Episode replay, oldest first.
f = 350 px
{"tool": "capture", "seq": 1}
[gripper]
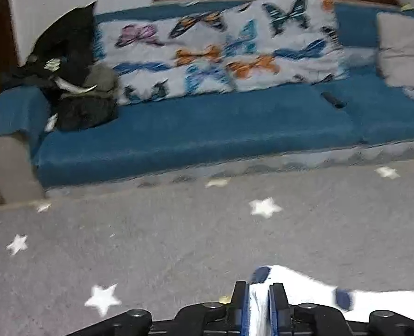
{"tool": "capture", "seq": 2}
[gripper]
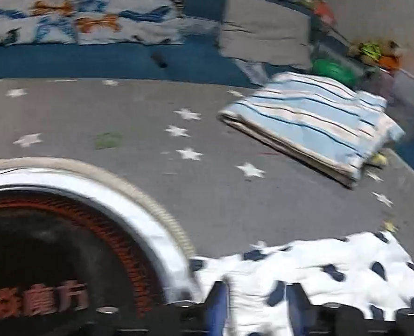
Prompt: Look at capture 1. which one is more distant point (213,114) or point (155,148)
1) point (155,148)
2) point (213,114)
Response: 2

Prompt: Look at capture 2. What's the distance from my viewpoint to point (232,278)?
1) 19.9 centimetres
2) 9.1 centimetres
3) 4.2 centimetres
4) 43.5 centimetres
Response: 1

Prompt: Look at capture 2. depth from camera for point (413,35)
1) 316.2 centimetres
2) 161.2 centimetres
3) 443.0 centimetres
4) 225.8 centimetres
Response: 2

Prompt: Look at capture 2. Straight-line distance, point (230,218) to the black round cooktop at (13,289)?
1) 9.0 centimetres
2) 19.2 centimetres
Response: 2

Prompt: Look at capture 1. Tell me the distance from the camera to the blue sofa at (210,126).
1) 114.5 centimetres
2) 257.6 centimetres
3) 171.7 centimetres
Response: 1

